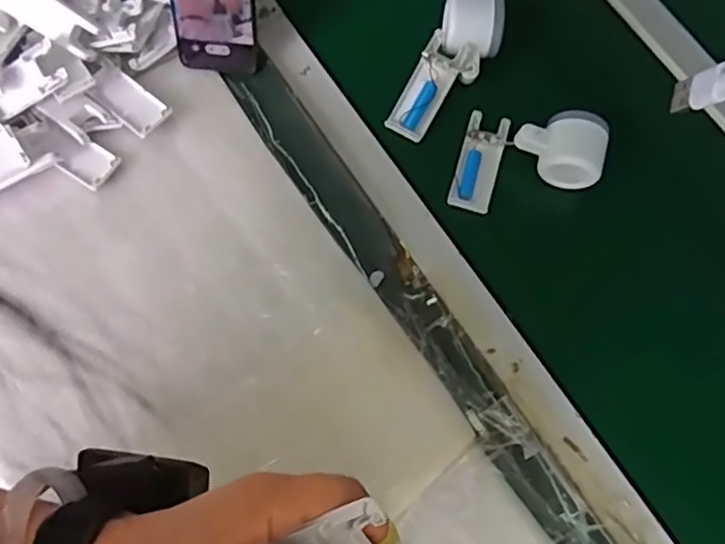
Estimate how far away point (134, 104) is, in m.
0.582
